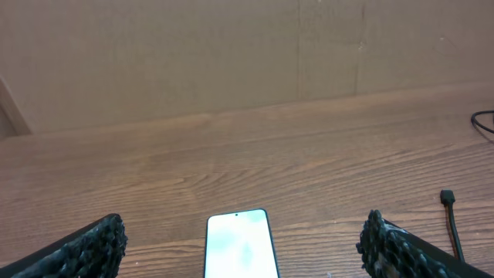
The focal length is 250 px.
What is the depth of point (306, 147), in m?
0.446
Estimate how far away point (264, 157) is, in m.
0.431
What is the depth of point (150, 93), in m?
0.593
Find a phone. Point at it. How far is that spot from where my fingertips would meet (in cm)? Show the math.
Where the fingertips would meet: pixel (245, 228), depth ≈ 9.5 cm
Phone: pixel (241, 255), depth ≈ 27.0 cm
Ahead = object depth − fingertip depth = 27.0 − 9.5 = 17.5 cm
Right of the fingertips ≈ -0.6 cm
Down from the fingertips ≈ 9.1 cm
Straight-line distance = √(ahead² + right² + down²) = √(17.5² + (-0.6)² + 9.1²) = 19.7 cm
